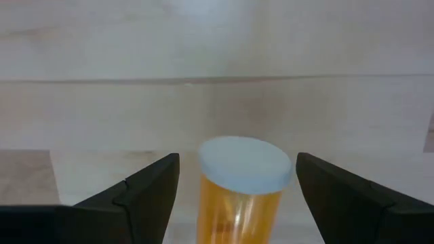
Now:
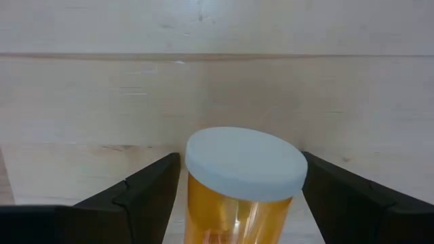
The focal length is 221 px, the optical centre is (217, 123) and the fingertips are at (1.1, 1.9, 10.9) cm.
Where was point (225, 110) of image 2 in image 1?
[229, 123]
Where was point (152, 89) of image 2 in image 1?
[171, 108]
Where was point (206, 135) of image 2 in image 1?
[214, 142]
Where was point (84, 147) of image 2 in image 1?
[116, 152]
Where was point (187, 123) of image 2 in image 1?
[199, 133]
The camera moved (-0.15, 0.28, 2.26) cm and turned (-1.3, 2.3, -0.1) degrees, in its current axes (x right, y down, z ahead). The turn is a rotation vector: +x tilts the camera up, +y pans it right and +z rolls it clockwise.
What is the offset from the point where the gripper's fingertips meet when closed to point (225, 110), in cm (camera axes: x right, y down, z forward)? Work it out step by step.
In image 1: (229, 123)
Lens distortion: small
Without the rotation = (229, 123) rotated by (1.3, -2.3, 0.1) degrees = (220, 118)
Parallax in y = 118 − 110 = 8 px, too small to triangulate
Estimated depth ≈ 9.7 cm
Right of the camera = (x − centre x) × depth / focal length = (225 − 217) × 9.7 / 221 = 0.4 cm
Down from the camera = (y − centre y) × depth / focal length = (110 − 123) × 9.7 / 221 = -0.6 cm
From the fingertips = (right, down, depth) − fingertips = (0.4, -0.6, 9.7) − (1.1, 1.9, 10.9) = (-0.7, -2.5, -1.2) cm
Between the fingers? no
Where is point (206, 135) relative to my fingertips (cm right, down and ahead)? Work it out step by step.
In image 1: (214, 142)
Lens distortion: small
Without the rotation = (214, 142) rotated by (1.3, -2.3, 0.1) degrees = (205, 137)
Parallax in y = 137 − 135 = 2 px, too small to triangulate
Estimated depth ≈ 9.7 cm
Right of the camera = (x − centre x) × depth / focal length = (206 − 217) × 9.7 / 221 = -0.5 cm
Down from the camera = (y − centre y) × depth / focal length = (135 − 123) × 9.7 / 221 = 0.5 cm
From the fingertips = (right, down, depth) − fingertips = (-0.5, 0.5, 9.7) − (1.1, 1.9, 10.9) = (-1.6, -1.4, -1.2) cm
Between the fingers? maybe
